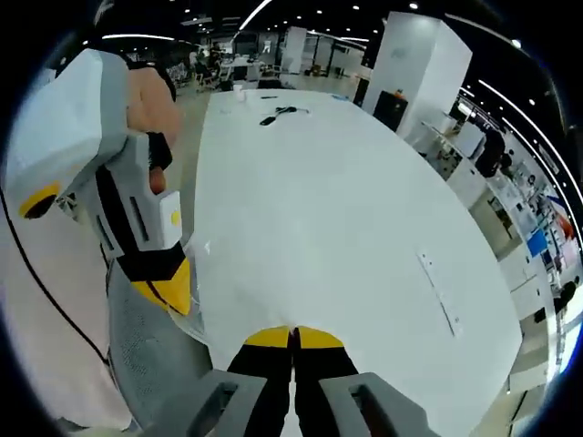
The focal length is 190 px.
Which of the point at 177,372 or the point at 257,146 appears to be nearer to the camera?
the point at 177,372

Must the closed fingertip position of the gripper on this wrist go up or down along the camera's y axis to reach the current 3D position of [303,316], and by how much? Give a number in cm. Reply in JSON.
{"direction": "down", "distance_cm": 10.5}

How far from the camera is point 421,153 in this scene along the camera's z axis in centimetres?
238.2

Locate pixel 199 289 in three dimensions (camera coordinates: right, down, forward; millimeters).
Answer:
(-191, 113, 352)

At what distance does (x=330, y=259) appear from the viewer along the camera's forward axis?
1.418 feet

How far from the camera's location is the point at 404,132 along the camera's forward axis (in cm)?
209.4

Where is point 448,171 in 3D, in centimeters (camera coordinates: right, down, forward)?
(211.0, -84.7, 185.7)

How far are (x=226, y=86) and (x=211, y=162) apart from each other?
14.316 feet

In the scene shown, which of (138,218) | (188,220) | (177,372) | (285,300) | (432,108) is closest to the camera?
(138,218)

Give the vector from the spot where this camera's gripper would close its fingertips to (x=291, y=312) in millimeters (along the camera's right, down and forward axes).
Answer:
(-12, 98, 226)

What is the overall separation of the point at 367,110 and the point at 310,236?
314.6cm

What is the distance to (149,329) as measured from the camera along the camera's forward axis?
0.228m

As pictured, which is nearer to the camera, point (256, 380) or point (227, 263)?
point (256, 380)

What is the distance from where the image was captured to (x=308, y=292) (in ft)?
1.254

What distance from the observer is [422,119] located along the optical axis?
6.217 ft

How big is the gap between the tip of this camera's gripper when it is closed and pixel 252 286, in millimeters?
267

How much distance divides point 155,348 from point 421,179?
42.36 inches

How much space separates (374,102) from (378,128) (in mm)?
2062

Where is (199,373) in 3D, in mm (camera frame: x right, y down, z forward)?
(-168, 255, 253)

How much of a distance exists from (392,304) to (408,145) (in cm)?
106.8

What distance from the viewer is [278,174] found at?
0.583m

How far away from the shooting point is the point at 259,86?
327.8 centimetres

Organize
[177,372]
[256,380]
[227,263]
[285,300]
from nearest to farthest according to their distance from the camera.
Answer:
[256,380] < [177,372] < [285,300] < [227,263]

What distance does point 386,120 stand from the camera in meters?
2.093

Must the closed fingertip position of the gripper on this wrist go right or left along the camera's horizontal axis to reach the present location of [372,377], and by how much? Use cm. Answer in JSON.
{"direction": "right", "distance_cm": 1.7}

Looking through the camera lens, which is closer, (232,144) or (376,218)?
(376,218)

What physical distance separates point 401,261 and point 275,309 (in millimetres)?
347
